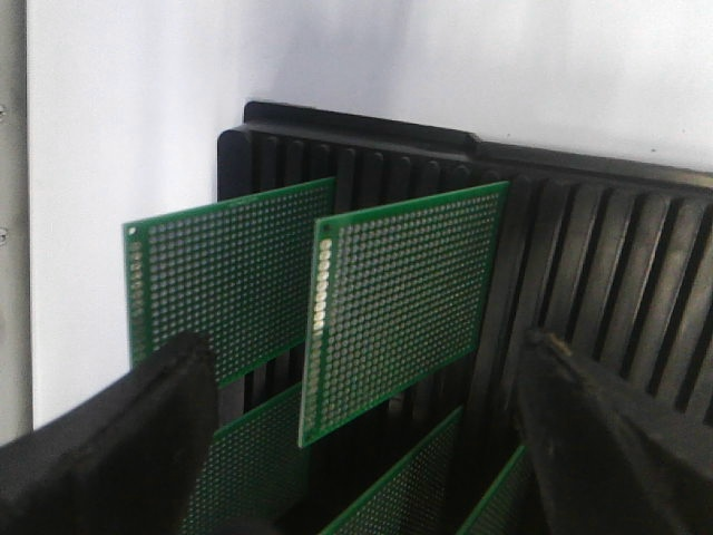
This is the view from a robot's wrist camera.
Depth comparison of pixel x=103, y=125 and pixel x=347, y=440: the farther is pixel x=103, y=125.
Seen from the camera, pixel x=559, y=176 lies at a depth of 17.1 cm.
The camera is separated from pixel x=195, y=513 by 17.6 cm.
